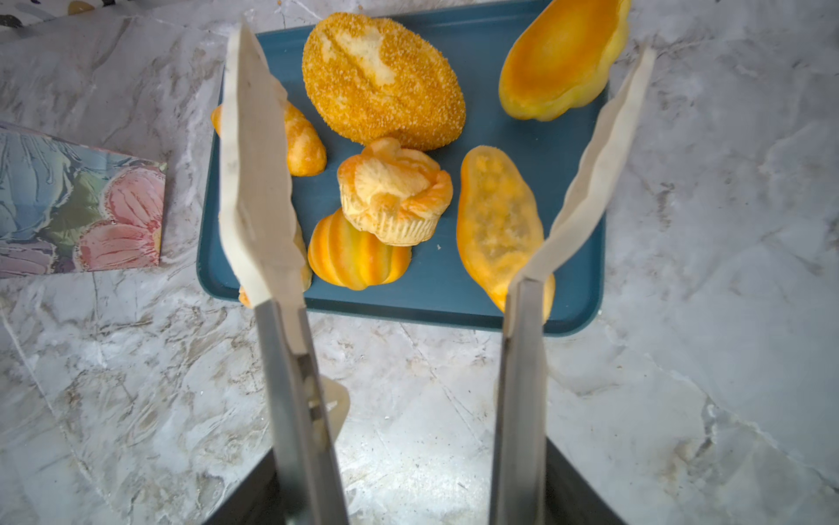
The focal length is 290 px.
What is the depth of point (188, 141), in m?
0.345
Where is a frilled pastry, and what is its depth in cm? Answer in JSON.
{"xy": [394, 190], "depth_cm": 19.6}
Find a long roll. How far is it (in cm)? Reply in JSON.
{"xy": [497, 218], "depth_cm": 21.1}
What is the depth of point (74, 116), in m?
0.394
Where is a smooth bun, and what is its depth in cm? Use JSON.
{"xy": [563, 59], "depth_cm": 20.7}
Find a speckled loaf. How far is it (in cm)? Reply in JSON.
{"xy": [383, 82], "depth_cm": 22.9}
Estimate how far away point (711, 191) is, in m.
0.225
